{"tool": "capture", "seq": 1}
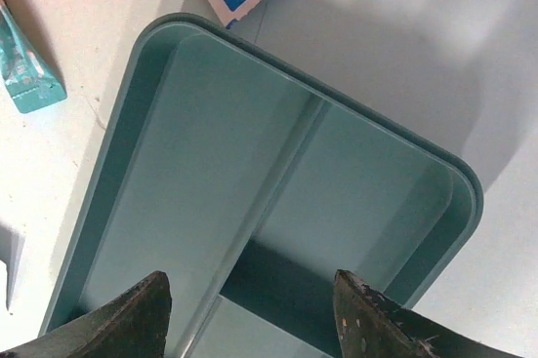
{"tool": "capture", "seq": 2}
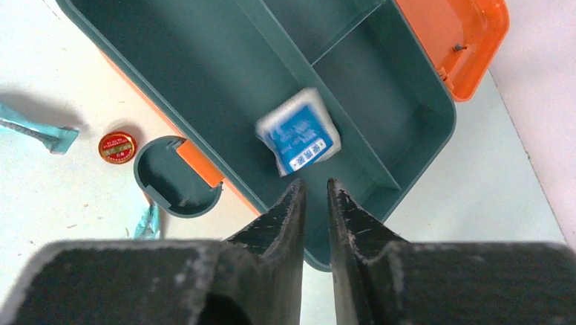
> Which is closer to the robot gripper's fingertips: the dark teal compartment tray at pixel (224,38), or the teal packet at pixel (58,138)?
dark teal compartment tray
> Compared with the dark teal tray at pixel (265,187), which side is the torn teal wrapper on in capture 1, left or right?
left
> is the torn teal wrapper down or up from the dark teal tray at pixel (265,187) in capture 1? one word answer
up
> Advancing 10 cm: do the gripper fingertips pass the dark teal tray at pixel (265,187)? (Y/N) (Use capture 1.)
Y
